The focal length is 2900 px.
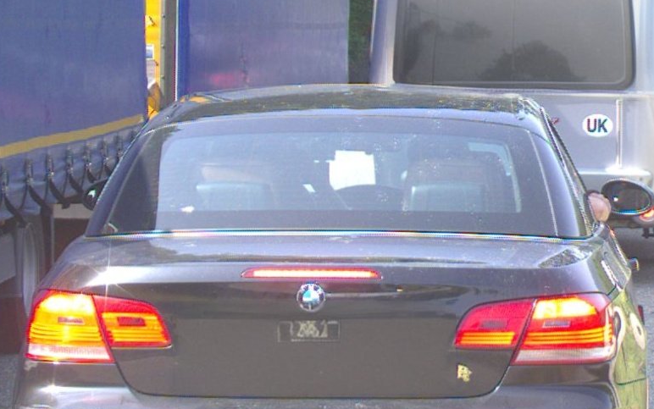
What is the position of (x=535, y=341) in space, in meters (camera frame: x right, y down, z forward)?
(0.53, 0.34, 7.33)

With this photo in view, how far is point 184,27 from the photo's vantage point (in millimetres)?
18311

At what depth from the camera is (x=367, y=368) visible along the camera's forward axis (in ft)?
24.4

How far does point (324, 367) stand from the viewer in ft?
24.2

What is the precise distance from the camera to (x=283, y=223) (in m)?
7.44

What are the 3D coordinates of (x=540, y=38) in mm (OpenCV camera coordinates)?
(1277, -983, 17290)

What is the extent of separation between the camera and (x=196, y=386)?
736 cm

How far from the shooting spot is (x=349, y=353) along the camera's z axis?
7330mm

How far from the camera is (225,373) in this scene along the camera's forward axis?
7.10 metres

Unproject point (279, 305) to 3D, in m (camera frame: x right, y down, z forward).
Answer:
(-0.12, 0.25, 7.32)

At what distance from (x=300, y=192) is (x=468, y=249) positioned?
803mm

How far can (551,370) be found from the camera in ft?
24.0

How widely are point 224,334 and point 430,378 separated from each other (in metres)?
0.56

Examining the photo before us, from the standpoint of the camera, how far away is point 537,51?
17292mm
